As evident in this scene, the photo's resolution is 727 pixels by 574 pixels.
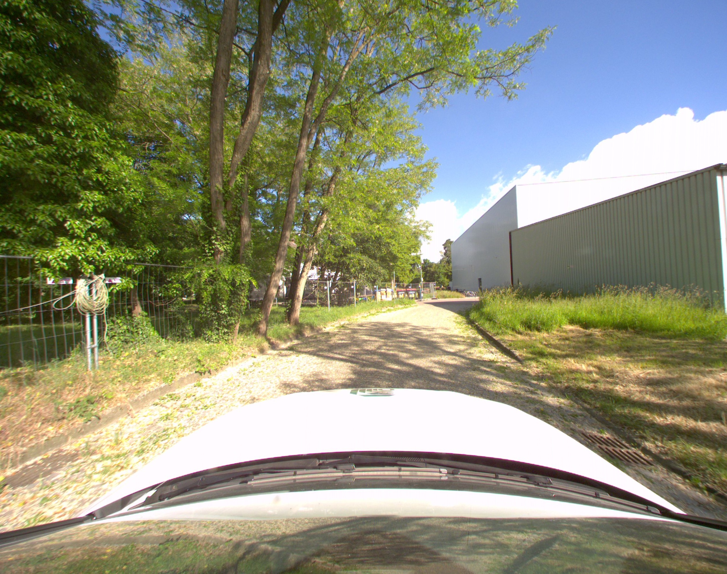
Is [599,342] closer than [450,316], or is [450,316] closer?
[599,342]

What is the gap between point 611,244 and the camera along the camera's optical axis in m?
11.4

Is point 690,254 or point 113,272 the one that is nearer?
point 113,272

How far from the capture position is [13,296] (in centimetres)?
1900

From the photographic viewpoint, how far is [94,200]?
3.82 meters

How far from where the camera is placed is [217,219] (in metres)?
5.47

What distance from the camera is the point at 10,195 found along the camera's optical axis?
3.54 metres

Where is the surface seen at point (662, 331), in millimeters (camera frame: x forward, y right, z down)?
(6495, 7014, 1079)

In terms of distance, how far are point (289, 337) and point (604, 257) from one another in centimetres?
1346

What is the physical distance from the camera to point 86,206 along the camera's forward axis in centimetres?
374

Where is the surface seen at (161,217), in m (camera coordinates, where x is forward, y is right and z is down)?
(6.79, -5.17, -1.67)

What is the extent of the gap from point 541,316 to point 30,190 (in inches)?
422

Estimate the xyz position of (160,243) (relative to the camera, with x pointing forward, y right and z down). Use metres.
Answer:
(6.61, -5.07, -1.01)

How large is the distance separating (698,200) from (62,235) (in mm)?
14782

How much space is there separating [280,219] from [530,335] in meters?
7.91

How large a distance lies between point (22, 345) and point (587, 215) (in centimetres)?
2211

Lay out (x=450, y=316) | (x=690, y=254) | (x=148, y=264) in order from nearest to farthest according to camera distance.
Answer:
1. (x=148, y=264)
2. (x=690, y=254)
3. (x=450, y=316)

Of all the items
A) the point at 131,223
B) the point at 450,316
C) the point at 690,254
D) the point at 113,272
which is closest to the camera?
the point at 113,272

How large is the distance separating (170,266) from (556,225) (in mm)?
17835

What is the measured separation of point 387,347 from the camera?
278 inches

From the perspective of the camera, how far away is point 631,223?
1037 centimetres

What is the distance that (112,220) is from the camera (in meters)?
4.77

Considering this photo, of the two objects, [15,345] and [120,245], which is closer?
[120,245]
